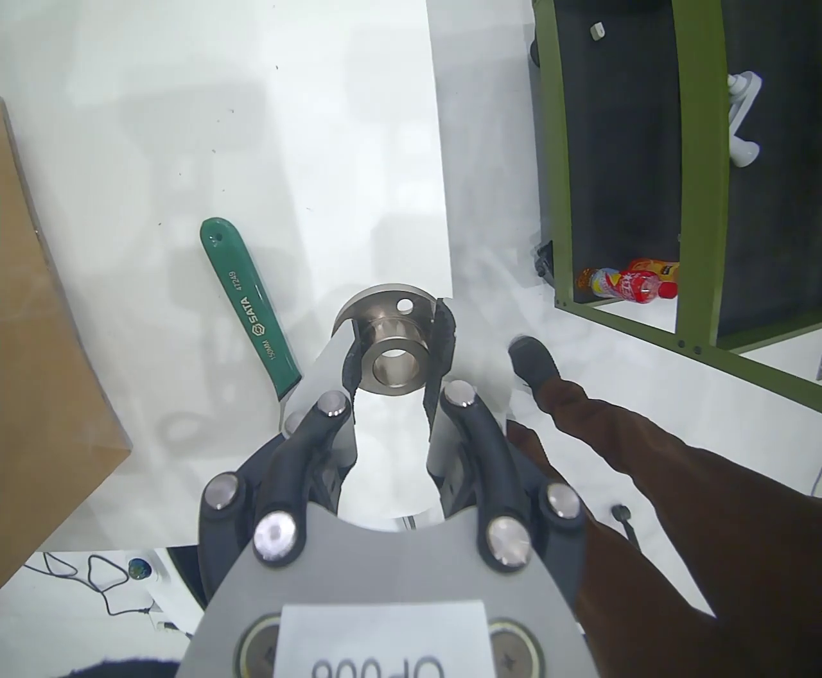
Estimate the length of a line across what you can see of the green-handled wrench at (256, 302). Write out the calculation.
True size ≈ 2.0 cm
Endpoints: (236, 312), (268, 297)
Size in pixels = sqrt((268 - 236)^2 + (312 - 297)^2) = 35 px
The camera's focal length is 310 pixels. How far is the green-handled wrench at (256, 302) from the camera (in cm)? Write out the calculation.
Depth = focal length * true size / size in pixels = 310 * 2.0 / 35 = 17.7 cm
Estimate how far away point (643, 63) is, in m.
0.583
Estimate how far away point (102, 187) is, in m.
0.165
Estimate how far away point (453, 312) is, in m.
0.115
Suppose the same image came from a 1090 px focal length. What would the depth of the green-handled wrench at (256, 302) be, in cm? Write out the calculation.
Depth = focal length * true size / size in pixels = 1090 * 2.0 / 35 = 62.3 cm
